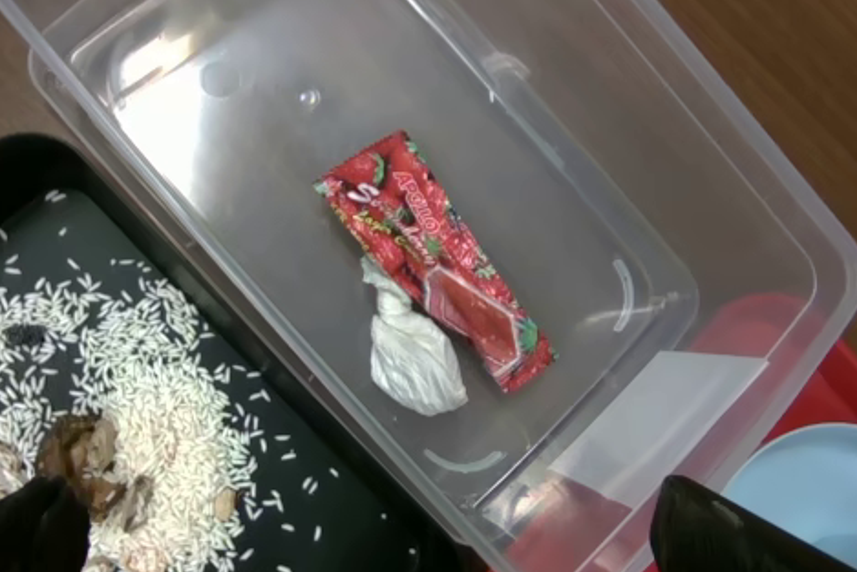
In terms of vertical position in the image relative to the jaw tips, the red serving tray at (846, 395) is further up.
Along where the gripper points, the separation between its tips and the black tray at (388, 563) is 4.9 inches.
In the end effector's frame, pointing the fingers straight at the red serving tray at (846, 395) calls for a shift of 10.5 inches to the right and 4.8 inches down.
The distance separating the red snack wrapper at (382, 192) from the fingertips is 8.0 inches.
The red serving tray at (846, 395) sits 14.0 inches from the gripper's fingertips.
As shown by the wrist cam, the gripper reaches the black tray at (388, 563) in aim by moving down.
